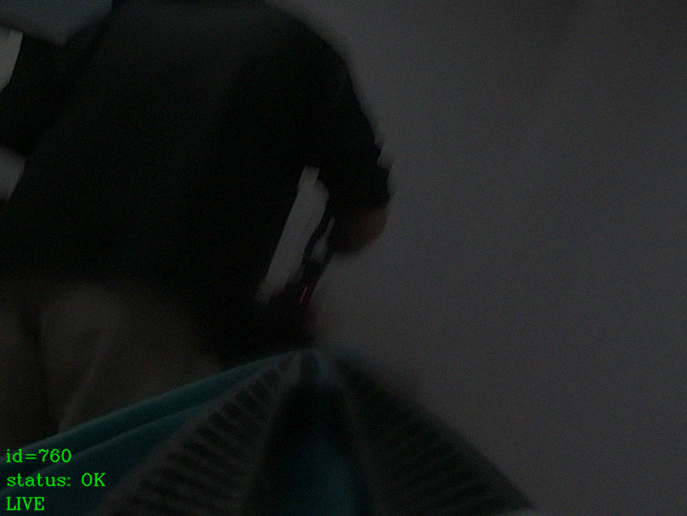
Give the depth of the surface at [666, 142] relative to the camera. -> approximately 1.28 m
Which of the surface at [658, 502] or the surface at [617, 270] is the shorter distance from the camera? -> the surface at [658, 502]
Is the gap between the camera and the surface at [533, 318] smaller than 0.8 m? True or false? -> false
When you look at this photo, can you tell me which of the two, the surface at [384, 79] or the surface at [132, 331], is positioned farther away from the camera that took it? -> the surface at [384, 79]
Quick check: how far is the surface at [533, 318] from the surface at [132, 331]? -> approximately 1.07 m
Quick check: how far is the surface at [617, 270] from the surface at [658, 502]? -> approximately 0.50 m
